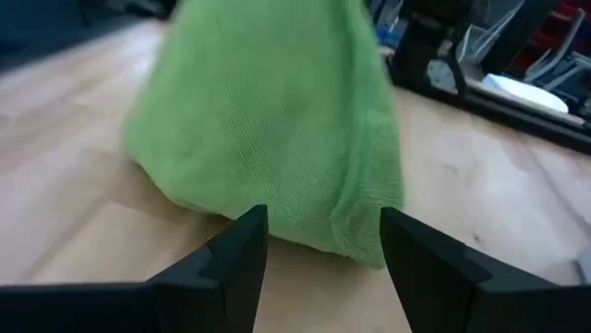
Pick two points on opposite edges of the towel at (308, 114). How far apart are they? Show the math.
Real span ≈ 13.4 cm
Endpoints: (155, 66), (398, 143)
Apparent span = √((398 − 155)² + (143 − 66)²) = 255 px
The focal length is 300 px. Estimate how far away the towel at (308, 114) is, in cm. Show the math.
Distance = focal length × real span ÷ apparent span = 300 × 13.4 ÷ 255 = 15.8 cm
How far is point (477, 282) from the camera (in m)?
0.059
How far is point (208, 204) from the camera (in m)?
0.159
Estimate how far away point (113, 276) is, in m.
0.146
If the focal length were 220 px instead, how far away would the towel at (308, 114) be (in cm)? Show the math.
Distance = focal length × real span ÷ apparent span = 220 × 13.4 ÷ 255 = 11.6 cm
